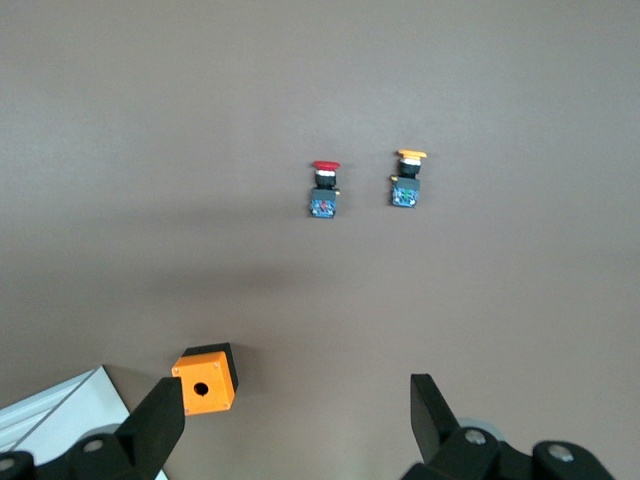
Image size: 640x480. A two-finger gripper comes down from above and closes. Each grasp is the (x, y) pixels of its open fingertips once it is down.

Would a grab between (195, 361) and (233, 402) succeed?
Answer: No

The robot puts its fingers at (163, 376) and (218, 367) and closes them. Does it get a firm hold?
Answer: No

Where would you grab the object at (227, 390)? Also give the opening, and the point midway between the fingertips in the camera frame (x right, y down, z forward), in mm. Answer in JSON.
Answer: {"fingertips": [[185, 377], [241, 371]], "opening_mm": 87, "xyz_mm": [-165, 202, 584]}

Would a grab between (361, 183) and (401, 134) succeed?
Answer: No

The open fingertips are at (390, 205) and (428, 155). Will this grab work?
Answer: Yes

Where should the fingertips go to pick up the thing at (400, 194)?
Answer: [[384, 176], [424, 180]]

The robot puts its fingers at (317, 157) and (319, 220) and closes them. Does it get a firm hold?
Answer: Yes

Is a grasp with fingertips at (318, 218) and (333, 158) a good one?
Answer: Yes

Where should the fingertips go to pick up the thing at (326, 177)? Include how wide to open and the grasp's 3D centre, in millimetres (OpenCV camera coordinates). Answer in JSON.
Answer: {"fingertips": [[306, 187], [345, 191]], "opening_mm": 57, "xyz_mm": [5, -75, 554]}

